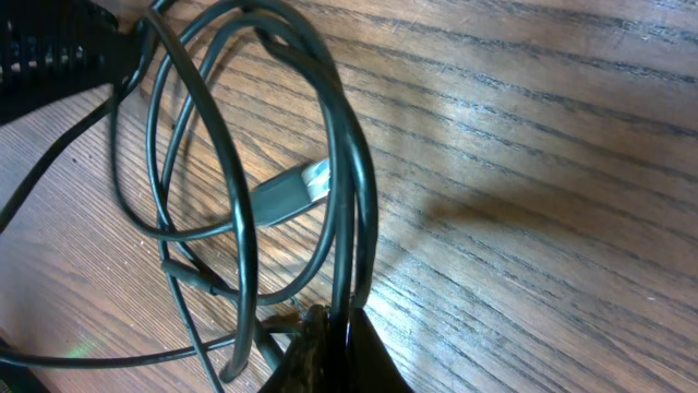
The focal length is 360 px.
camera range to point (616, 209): 0.09 metres
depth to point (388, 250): 0.13 metres
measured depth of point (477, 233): 0.11 metres
